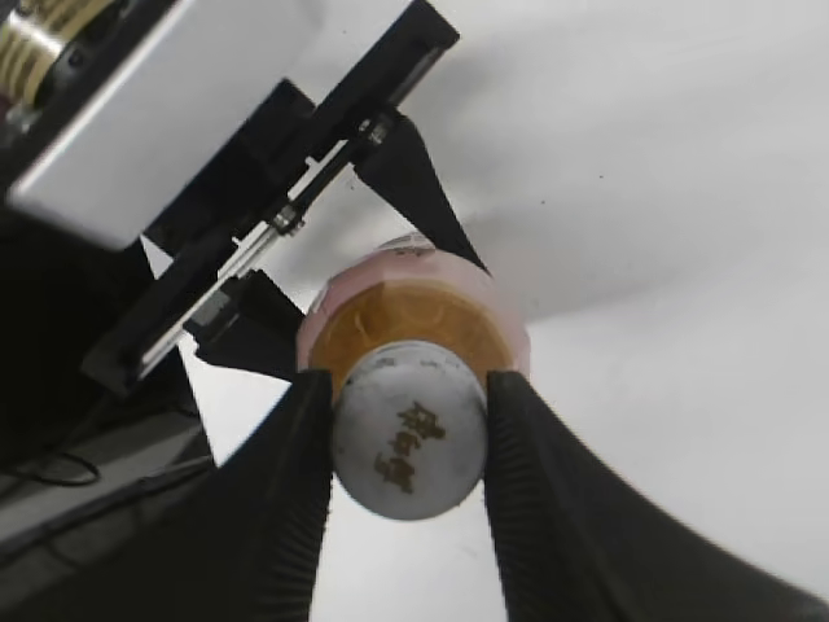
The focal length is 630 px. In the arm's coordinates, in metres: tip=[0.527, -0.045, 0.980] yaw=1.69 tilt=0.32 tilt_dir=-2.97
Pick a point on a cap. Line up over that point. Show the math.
Cap: pixel (408, 432)
Spot straight below the gripper: (411, 420)
Gap right in the picture ≈ 0.000 m
Gap up in the picture ≈ 0.005 m
Picture right, in the arm's axes = (cos(yaw), sin(yaw)) = (cos(1.69), sin(1.69)) = (-0.119, 0.993)
Picture up, in the arm's axes = (-sin(yaw), cos(yaw)) = (-0.993, -0.119)
Move = gap right × picture right + gap up × picture up = 0.000 × (-0.119, 0.993) + 0.005 × (-0.993, -0.119) = (-0.005, -0.001) m
Target = tip + move = (0.527, -0.045) + (-0.005, -0.001) = (0.522, -0.046) m
Length of the move = √((-0.005)² + (-0.001)²) = 0.005 m
Already lined up (within 0.02 m)? 0.005 < 0.02, so yes
